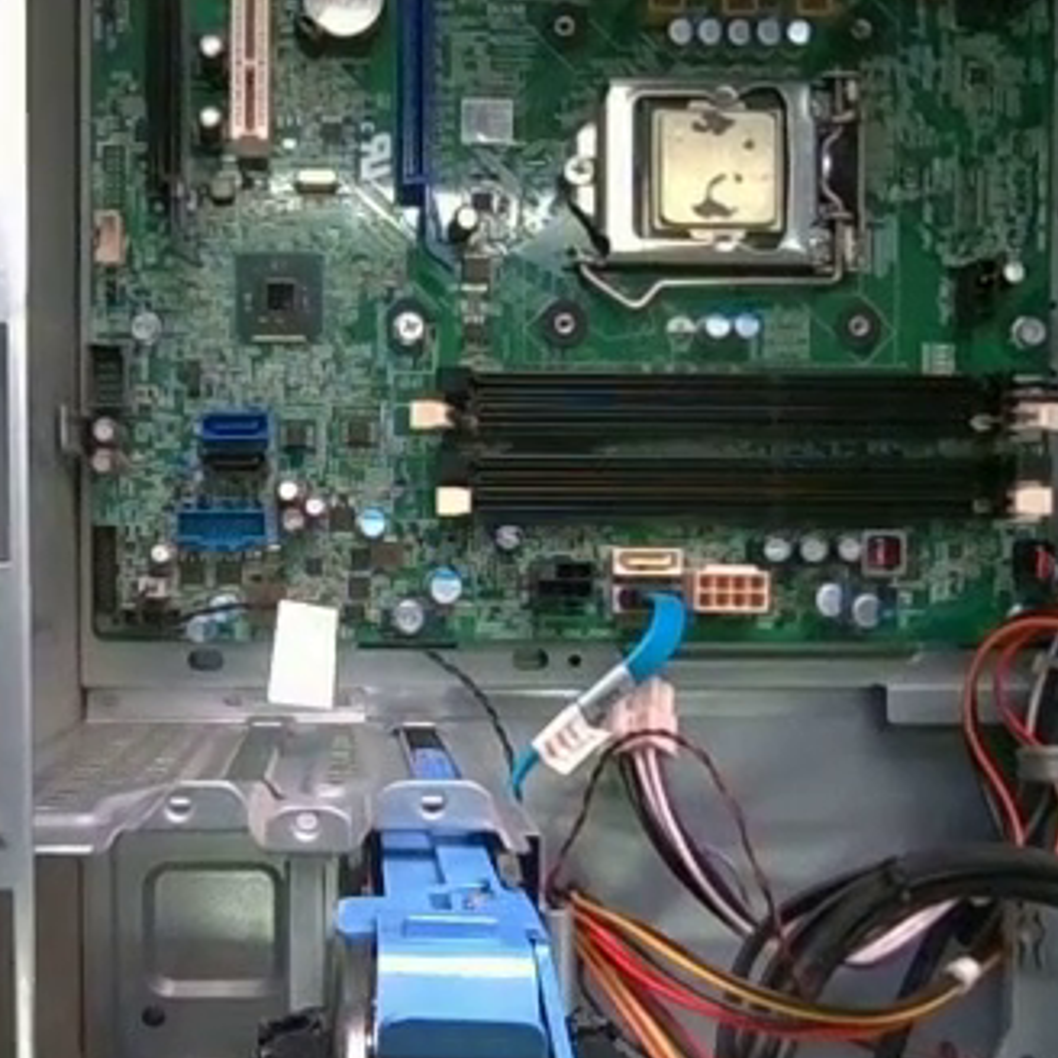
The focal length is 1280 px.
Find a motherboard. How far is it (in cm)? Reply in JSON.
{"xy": [569, 175], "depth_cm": 32.1}
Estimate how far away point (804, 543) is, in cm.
31.7
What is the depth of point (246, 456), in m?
0.318
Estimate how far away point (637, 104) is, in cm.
31.9
